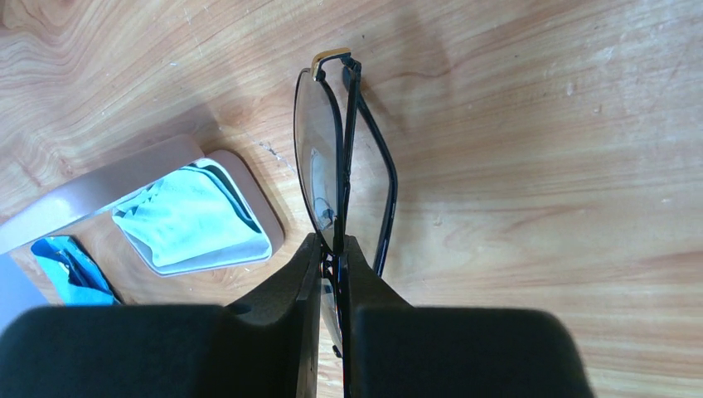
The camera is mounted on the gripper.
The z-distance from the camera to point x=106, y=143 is 26 centimeters.
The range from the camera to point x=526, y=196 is 13 centimeters.
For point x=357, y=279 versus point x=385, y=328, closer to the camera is point x=385, y=328.
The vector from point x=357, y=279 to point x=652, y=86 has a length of 10 centimeters.
